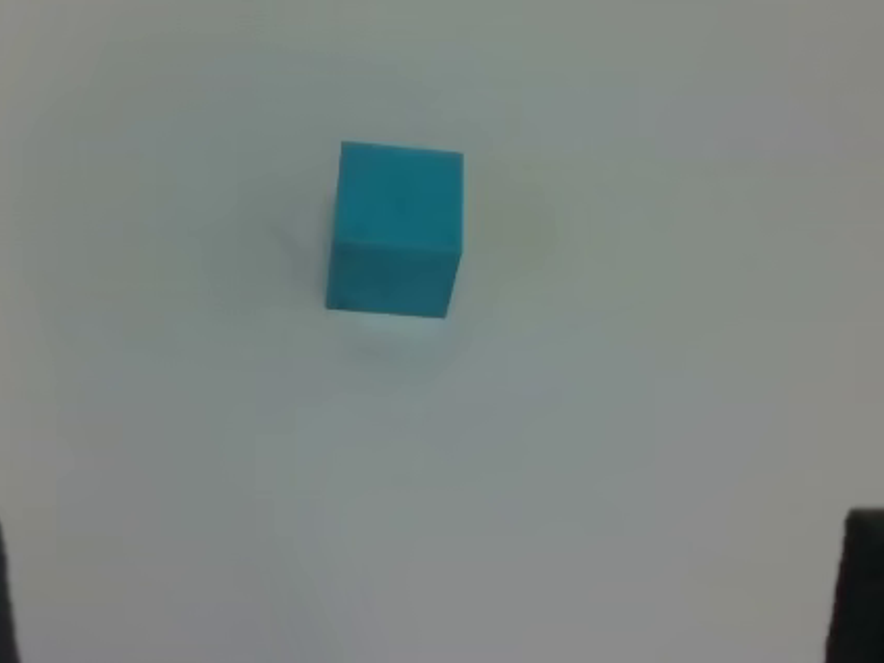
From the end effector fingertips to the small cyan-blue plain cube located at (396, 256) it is 242 mm.
